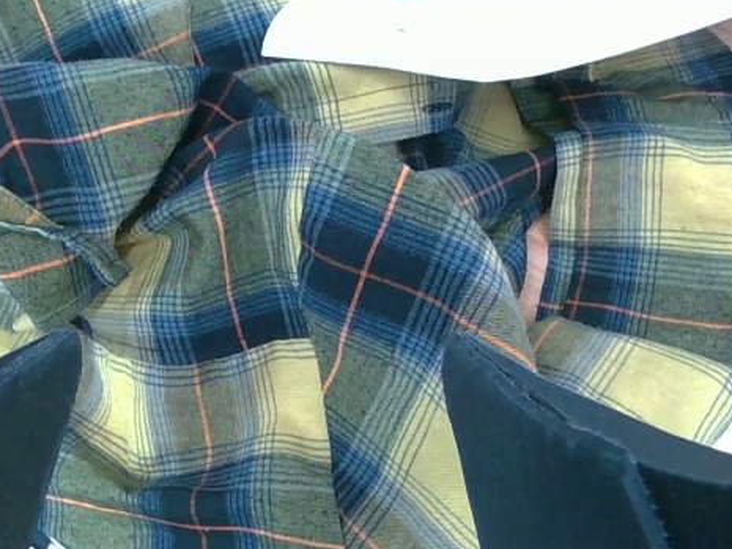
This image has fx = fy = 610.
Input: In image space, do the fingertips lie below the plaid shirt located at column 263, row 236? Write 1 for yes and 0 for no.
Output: 1
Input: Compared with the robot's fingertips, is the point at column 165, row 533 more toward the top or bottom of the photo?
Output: bottom
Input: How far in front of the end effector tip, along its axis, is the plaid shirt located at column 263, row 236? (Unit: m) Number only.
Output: 0.098
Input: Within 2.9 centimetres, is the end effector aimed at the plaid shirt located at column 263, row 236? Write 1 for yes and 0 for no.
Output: 0
